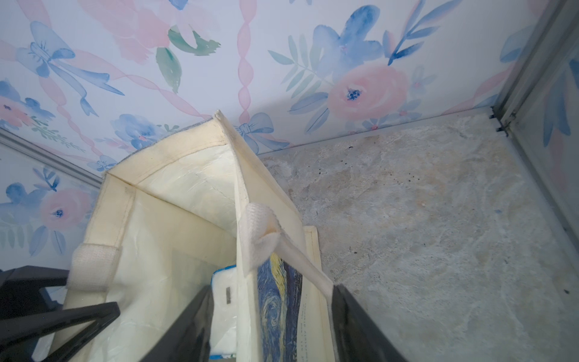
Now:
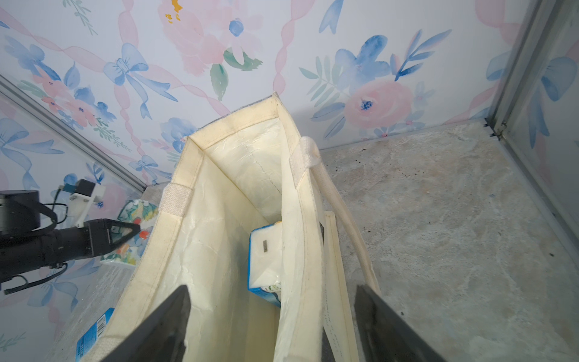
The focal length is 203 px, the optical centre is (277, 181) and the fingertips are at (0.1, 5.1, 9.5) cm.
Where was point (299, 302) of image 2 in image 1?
out of view
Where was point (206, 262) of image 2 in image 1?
[141, 349]
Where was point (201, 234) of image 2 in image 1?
[135, 309]
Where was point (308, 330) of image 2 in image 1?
out of view
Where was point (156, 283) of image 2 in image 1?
out of view
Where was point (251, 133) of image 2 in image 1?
[198, 160]
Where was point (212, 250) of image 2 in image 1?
[151, 328]
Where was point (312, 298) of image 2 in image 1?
out of view
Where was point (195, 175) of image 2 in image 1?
[122, 226]
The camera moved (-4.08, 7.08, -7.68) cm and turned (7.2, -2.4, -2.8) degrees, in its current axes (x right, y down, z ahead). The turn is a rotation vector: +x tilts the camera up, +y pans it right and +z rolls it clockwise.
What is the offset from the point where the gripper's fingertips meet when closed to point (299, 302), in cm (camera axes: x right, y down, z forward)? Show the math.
Same point in image 1: out of view, so can't triangulate
Depth by eye ≈ 13.8 cm
Right of the camera ≈ 1.5 cm
Down from the camera ≈ 7.7 cm
Offset = (right, down, depth) − fingertips = (1.5, 7.7, 13.8) − (0.1, 5.1, 9.5) = (1.4, 2.6, 4.3) cm
Would the fingertips close on that exact spot? no
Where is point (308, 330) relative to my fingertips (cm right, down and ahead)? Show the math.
Same point in image 1: out of view, so can't triangulate
Depth by eye ≈ 12.6 cm
Right of the camera ≈ 1.9 cm
Down from the camera ≈ 8.7 cm
Offset = (right, down, depth) − fingertips = (1.9, 8.7, 12.6) − (0.1, 5.1, 9.5) = (1.8, 3.6, 3.1) cm
Would the fingertips close on that exact spot? no
